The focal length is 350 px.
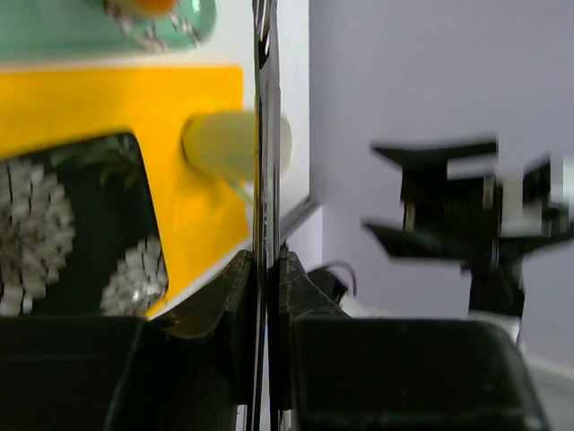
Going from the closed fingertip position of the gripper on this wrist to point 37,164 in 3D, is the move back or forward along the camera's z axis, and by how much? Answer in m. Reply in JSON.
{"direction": "forward", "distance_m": 0.107}

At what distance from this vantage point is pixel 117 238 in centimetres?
34.2

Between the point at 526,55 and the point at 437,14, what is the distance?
0.156m

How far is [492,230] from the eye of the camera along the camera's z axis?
0.337 m

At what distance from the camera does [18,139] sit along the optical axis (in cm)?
25.1

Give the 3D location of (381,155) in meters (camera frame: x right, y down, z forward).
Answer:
(0.109, -0.068, 0.379)

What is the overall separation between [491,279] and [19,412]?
1.544 feet

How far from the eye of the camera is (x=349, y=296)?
585 millimetres

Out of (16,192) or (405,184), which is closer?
(16,192)

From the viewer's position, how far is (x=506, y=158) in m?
0.631

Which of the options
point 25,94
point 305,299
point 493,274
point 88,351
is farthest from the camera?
point 493,274

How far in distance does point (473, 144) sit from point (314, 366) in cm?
38.5

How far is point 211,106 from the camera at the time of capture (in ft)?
1.390

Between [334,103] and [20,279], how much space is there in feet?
2.018

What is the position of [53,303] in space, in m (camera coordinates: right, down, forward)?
(-0.194, 0.072, 0.298)

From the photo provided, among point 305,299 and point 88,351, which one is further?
point 305,299

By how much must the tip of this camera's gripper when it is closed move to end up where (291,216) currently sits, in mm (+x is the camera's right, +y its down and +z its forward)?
(30, -21, 599)

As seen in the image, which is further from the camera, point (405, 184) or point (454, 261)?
point (405, 184)

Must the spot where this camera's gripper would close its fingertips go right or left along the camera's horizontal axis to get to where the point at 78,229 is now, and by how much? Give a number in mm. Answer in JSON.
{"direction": "left", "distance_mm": 171}

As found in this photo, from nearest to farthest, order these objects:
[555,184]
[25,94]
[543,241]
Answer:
1. [25,94]
2. [555,184]
3. [543,241]

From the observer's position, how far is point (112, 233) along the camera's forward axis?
335mm

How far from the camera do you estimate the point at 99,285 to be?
0.335 metres

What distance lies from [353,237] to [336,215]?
6.8 cm

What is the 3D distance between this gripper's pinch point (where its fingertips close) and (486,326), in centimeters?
11.7

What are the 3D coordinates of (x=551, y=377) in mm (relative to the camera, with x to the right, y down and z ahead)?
(619, 362, 796)

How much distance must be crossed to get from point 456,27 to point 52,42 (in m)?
0.596

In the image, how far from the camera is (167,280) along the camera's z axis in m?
0.395
